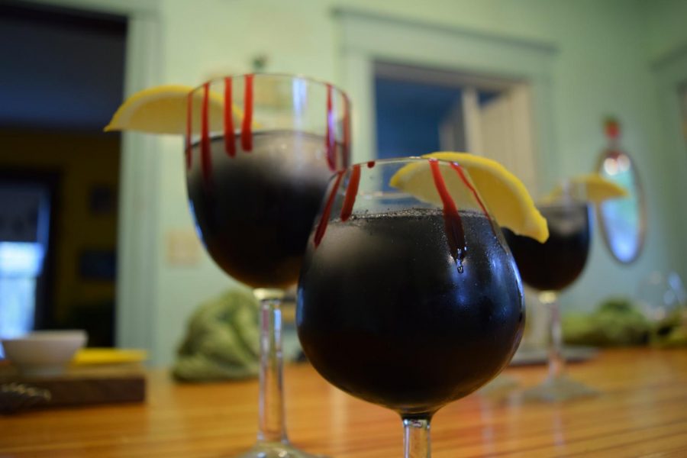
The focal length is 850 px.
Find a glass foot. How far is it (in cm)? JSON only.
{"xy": [559, 390], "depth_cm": 67.1}
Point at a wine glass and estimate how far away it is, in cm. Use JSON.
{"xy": [554, 279], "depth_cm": 68.5}
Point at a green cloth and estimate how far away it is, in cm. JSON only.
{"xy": [220, 340], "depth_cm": 86.0}
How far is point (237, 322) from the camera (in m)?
0.894
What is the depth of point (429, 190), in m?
0.446
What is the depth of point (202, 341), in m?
0.870
